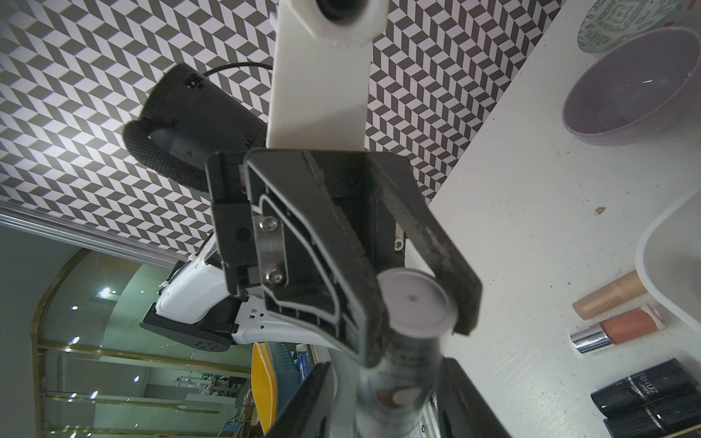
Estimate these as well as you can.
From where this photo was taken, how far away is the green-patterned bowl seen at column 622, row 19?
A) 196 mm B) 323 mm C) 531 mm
B
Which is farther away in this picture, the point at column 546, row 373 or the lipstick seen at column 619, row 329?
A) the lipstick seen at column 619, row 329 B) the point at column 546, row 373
B
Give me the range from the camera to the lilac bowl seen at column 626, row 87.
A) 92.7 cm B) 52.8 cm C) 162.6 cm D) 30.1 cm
D
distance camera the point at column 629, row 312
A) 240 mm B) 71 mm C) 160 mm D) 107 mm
A
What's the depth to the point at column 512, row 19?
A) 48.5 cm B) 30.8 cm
A
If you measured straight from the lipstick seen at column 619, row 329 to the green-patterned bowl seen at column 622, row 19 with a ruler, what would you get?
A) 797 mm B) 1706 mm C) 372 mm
C
